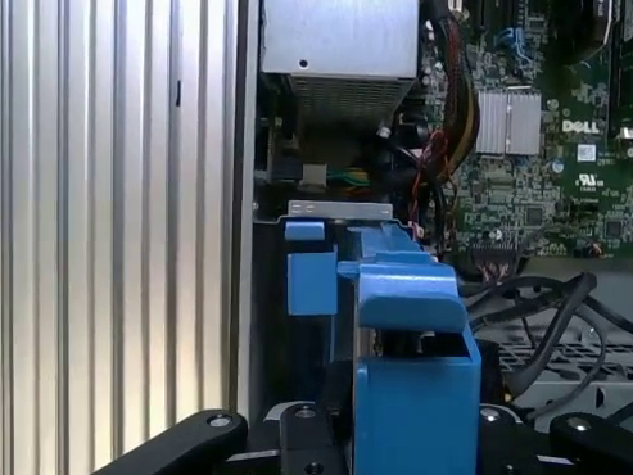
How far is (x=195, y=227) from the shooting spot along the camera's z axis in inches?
14.62

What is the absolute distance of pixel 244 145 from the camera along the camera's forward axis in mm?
198

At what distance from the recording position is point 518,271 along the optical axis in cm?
35.5

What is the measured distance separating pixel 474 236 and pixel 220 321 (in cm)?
19.1

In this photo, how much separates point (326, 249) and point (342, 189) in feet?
0.260

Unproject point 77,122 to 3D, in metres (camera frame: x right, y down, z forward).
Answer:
(-0.168, -0.081, 0.365)

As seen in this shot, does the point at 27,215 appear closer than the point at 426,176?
No

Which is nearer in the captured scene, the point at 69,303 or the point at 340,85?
the point at 340,85

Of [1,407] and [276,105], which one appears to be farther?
[1,407]

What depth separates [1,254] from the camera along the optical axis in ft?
1.204

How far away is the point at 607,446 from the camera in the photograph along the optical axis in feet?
0.319

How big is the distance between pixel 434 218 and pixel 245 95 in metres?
0.187

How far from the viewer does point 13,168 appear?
365 millimetres

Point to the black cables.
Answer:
[563, 322]

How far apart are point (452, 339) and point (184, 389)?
310 millimetres

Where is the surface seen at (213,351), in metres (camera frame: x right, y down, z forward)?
(-0.074, 0.082, 0.372)

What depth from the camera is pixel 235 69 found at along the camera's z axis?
0.371 m

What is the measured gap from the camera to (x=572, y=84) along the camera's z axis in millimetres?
341
